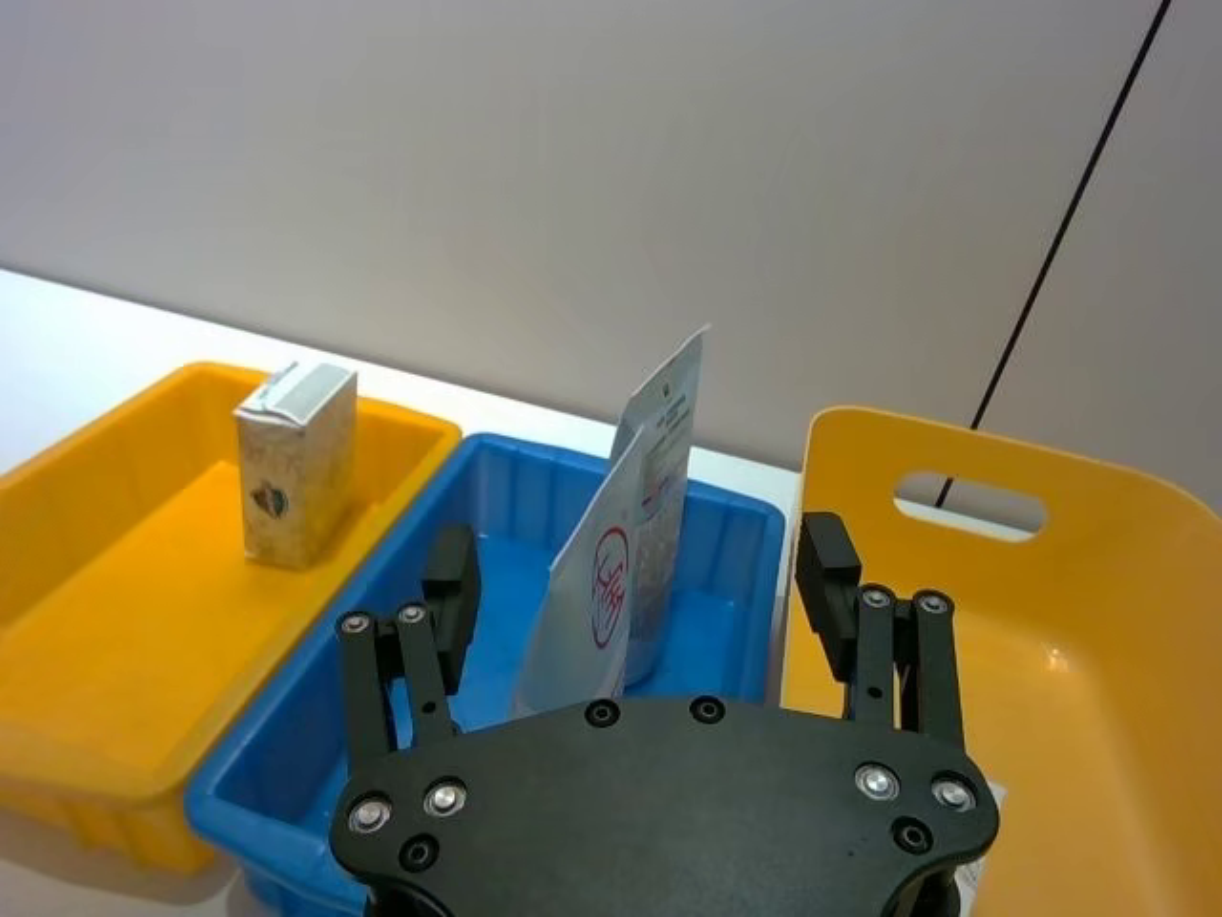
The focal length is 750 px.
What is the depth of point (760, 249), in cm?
47.1
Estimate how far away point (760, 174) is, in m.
0.45
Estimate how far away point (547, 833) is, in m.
0.10
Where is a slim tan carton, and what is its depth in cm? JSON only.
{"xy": [296, 469], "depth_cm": 33.7}
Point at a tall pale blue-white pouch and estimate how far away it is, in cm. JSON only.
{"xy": [621, 554], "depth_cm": 23.2}
